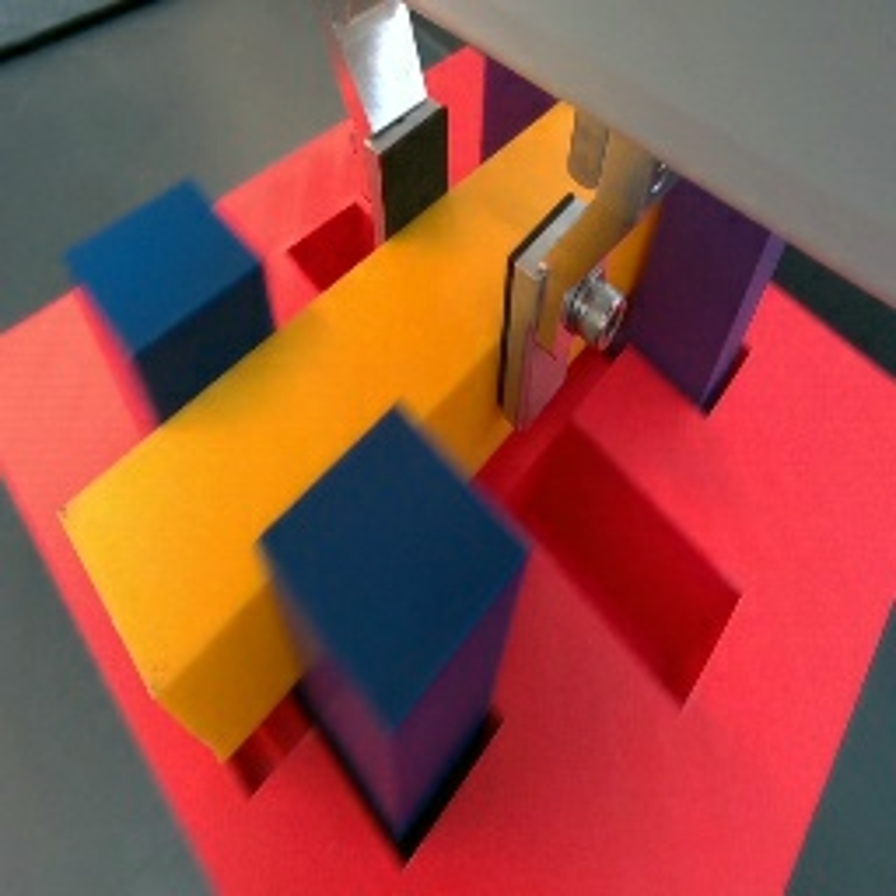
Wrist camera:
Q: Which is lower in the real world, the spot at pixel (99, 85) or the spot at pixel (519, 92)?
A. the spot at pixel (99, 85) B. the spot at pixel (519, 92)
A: A.
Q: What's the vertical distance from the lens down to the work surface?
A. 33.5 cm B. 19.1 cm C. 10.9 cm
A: B.
